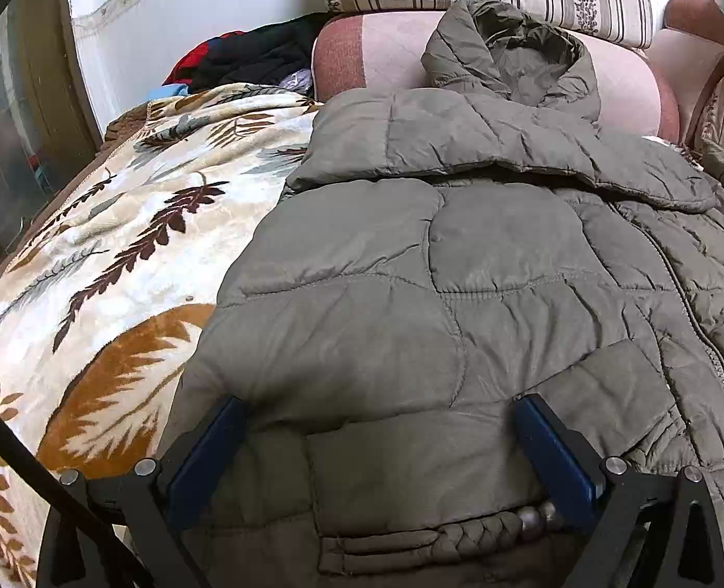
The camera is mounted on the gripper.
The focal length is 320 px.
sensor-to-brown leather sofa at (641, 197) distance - no brown leather sofa in this image
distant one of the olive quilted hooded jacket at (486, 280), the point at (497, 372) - the olive quilted hooded jacket at (486, 280)
